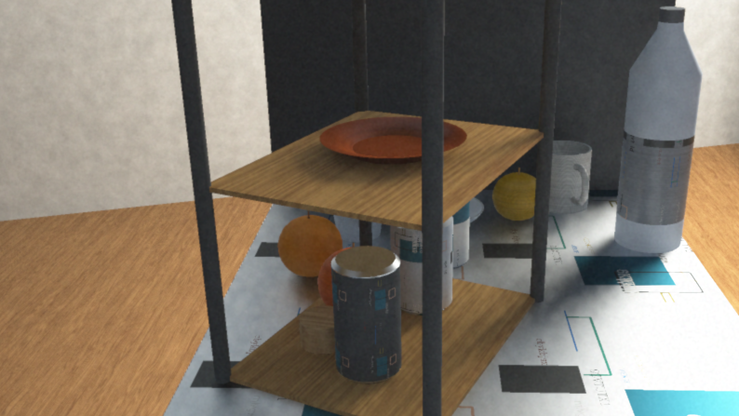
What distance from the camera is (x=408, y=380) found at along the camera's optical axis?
0.791m

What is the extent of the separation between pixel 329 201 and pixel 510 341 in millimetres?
294

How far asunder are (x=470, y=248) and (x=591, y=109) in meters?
0.332

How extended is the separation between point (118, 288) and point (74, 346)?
0.375m

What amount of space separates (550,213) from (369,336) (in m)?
0.526

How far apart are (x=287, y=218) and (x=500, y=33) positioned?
0.425 metres

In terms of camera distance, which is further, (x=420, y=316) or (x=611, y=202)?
(x=611, y=202)

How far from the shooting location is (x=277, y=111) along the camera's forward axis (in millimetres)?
1287

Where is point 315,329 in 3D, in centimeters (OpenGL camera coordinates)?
(-5.6, -12.5, -82.9)

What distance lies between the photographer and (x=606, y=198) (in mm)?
1250

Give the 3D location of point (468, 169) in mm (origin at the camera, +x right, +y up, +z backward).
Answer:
(93, 36, -759)

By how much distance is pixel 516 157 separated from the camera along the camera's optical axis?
2.606 feet

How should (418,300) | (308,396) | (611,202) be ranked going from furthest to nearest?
(611,202)
(418,300)
(308,396)

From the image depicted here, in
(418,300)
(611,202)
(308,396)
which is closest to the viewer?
(308,396)

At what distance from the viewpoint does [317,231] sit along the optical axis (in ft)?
3.239

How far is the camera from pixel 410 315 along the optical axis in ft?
2.994

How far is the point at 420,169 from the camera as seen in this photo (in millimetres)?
763

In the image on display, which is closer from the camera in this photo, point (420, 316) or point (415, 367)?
point (415, 367)

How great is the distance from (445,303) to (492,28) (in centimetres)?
49.5

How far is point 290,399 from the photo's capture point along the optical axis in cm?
77.5

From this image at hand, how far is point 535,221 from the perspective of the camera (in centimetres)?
90.8

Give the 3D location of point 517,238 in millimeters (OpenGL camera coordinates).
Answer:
(206, -43, -1116)

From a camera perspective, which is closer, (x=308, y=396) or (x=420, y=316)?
(x=308, y=396)
